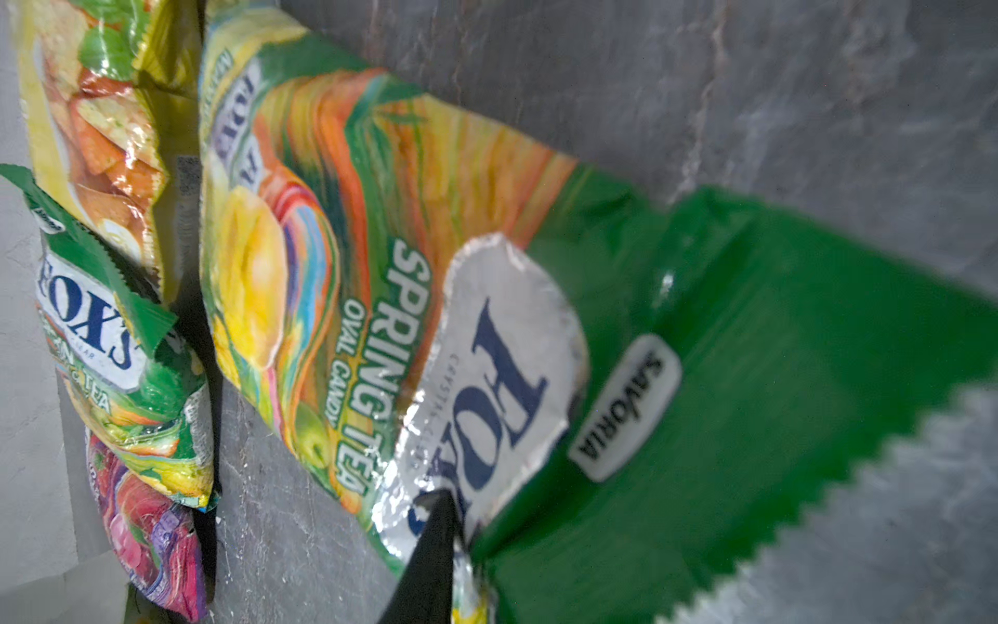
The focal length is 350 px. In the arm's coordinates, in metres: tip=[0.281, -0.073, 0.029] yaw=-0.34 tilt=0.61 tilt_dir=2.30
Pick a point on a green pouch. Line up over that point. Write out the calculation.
Green pouch: pixel (130, 367)
Where the gripper would land: (506, 469)
Error right in the picture ~ -0.173 m
Error up in the picture ~ 0.014 m
Picture right, in the arm's axes = (cos(yaw), sin(yaw)) = (cos(-0.34), sin(-0.34)) = (0.943, -0.333)
Picture up, in the arm's axes = (-sin(yaw), cos(yaw)) = (0.333, 0.943)
Move = error right * picture right + error up * picture up = -0.173 * (0.943, -0.333) + 0.014 * (0.333, 0.943) = (-0.158, 0.071) m
New position = tip + move = (0.281, -0.073) + (-0.158, 0.071) = (0.123, -0.002) m
Distance to move = sqrt((-0.158)**2 + 0.071**2) = 0.173 m
Lined up already (within 0.02 m)? 0.173 >= 0.02, so no
